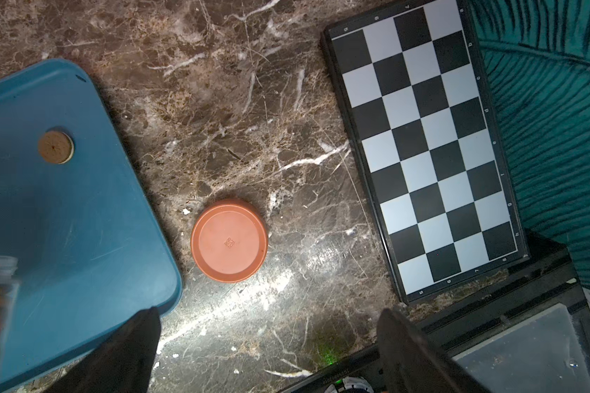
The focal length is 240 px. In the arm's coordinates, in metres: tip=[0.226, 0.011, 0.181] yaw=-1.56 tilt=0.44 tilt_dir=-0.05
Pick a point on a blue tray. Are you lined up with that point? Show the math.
Blue tray: pixel (69, 218)
Going straight down, the gripper lands at: (264, 236)
Error right in the picture ≈ -0.205 m
Error up in the picture ≈ 0.015 m
Picture right, in the arm's axes = (cos(yaw), sin(yaw)) = (cos(-1.56), sin(-1.56)) = (0.011, -1.000)
Picture up, in the arm's axes = (-sin(yaw), cos(yaw)) = (1.000, 0.011)
Move = error right × picture right + error up × picture up = -0.205 × (0.011, -1.000) + 0.015 × (1.000, 0.011) = (0.013, 0.205) m
Goal = tip + move = (0.226, 0.011) + (0.013, 0.205) = (0.239, 0.216) m
Distance to move = √(0.013² + 0.205²) = 0.205 m
Lined up (within 0.02 m)? 0.205 ≥ 0.02, so no
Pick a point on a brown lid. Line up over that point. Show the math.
Brown lid: pixel (229, 237)
Going straight down, the gripper lands at: (264, 236)
Error right in the picture ≈ -0.036 m
Error up in the picture ≈ -0.002 m
Picture right, in the arm's axes = (cos(yaw), sin(yaw)) = (cos(-1.56), sin(-1.56)) = (0.011, -1.000)
Picture up, in the arm's axes = (-sin(yaw), cos(yaw)) = (1.000, 0.011)
Move = error right × picture right + error up × picture up = -0.036 × (0.011, -1.000) + (-0.002) × (1.000, 0.011) = (-0.002, 0.036) m
Goal = tip + move = (0.226, 0.011) + (-0.002, 0.036) = (0.224, 0.047) m
Distance to move = √((-0.002)² + 0.036²) = 0.036 m
Lined up to begin with (within 0.02 m)? 0.036 ≥ 0.02, so no
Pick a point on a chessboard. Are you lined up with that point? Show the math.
Chessboard: pixel (402, 52)
Going straight down, the gripper lands at: (264, 236)
Error right in the picture ≈ 0.134 m
Error up in the picture ≈ 0.173 m
Picture right, in the arm's axes = (cos(yaw), sin(yaw)) = (cos(-1.56), sin(-1.56)) = (0.011, -1.000)
Picture up, in the arm's axes = (-sin(yaw), cos(yaw)) = (1.000, 0.011)
Move = error right × picture right + error up × picture up = 0.134 × (0.011, -1.000) + 0.173 × (1.000, 0.011) = (0.174, -0.132) m
Goal = tip + move = (0.226, 0.011) + (0.174, -0.132) = (0.400, -0.121) m
Distance to move = √(0.174² + (-0.132)²) = 0.218 m
Lined up (within 0.02 m)? 0.218 ≥ 0.02, so no
